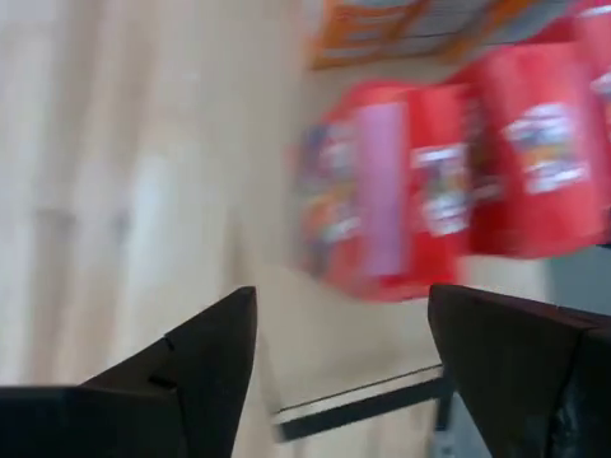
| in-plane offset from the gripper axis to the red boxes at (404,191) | right 2.4cm / up 2.1cm |
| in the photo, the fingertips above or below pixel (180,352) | above |
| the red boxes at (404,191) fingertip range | 5.0cm |
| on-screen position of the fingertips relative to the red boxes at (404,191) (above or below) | below |
